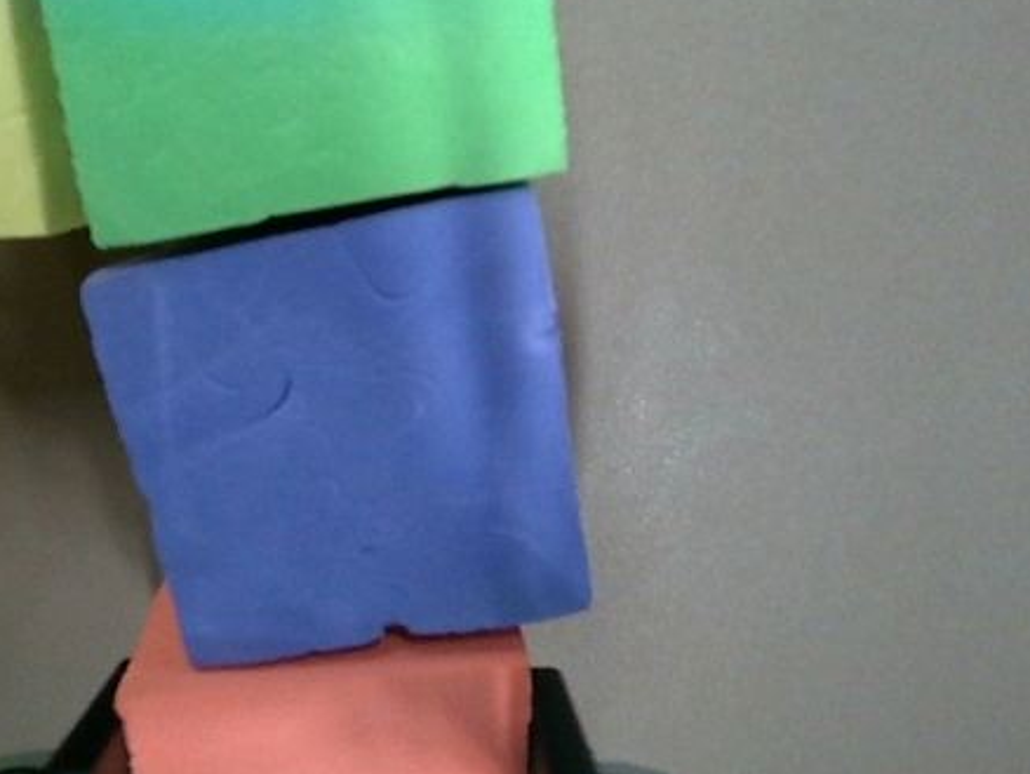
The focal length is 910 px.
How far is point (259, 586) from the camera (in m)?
0.13
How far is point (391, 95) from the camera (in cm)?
10.7
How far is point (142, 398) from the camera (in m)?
0.12
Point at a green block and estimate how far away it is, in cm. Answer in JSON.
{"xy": [299, 10], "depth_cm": 10.4}
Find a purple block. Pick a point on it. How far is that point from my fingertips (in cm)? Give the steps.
Where the fingertips would meet: at (340, 736), depth: about 16.4 cm
Purple block: at (339, 403), depth: about 12.0 cm
Forward = object depth - fingertip depth = 12.0 - 16.4 = -4.4 cm
Right of the fingertips: about 0.3 cm
Down from the fingertips: about -6.1 cm
Straight-line distance = sqrt(forward^2 + right^2 + down^2) = sqrt((-4.4)^2 + 0.3^2 + (-6.1)^2) = 7.5 cm
